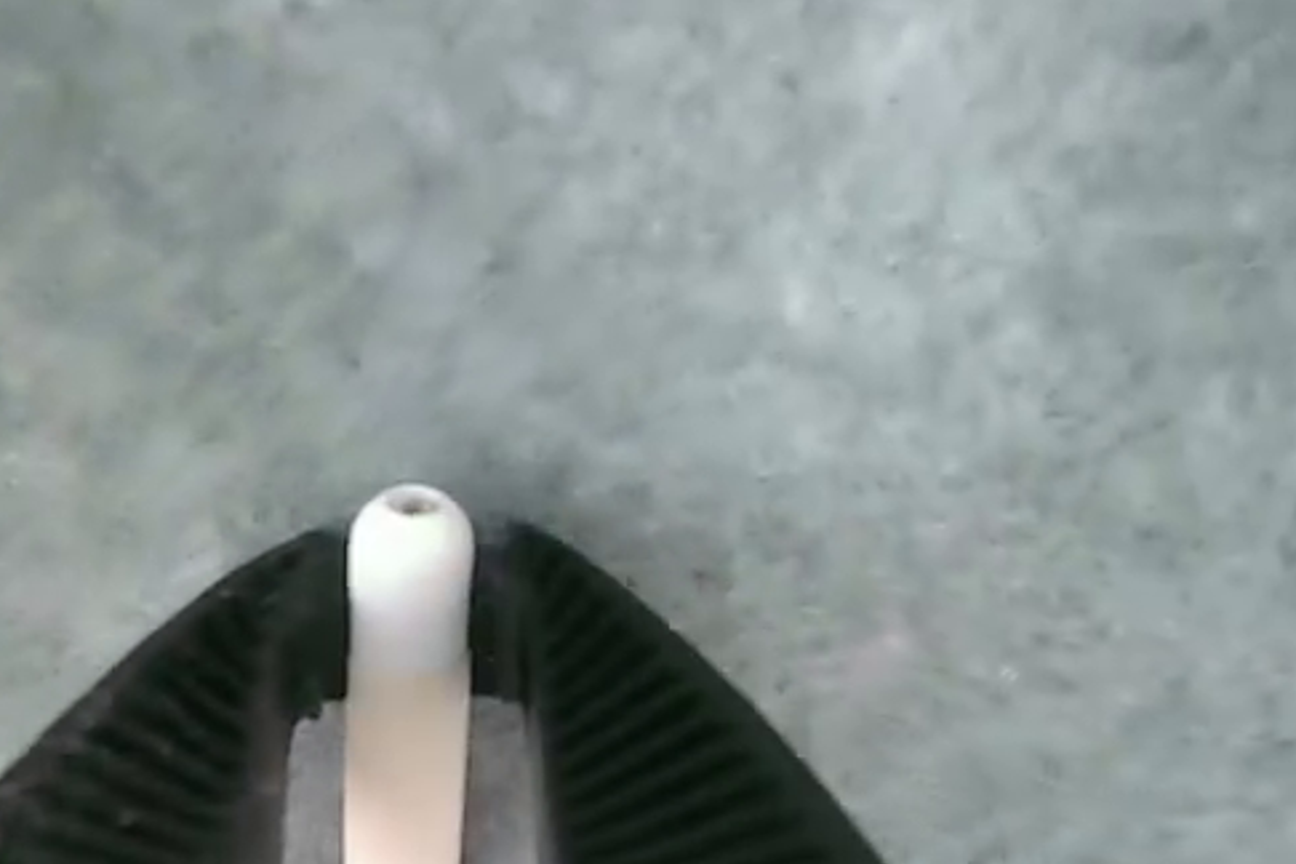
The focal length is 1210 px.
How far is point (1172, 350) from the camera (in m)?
0.109
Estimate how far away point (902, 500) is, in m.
0.114
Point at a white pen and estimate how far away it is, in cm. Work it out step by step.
Position in the image: (406, 710)
Edges: (345, 770), (465, 770)
Span in the image = 465 − 345 = 120 px
True span ≈ 1.2 cm
Depth = focal length × true span / span in the image = 1210 × 1.2 / 120 = 12.1 cm
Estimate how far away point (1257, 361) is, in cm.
10.9
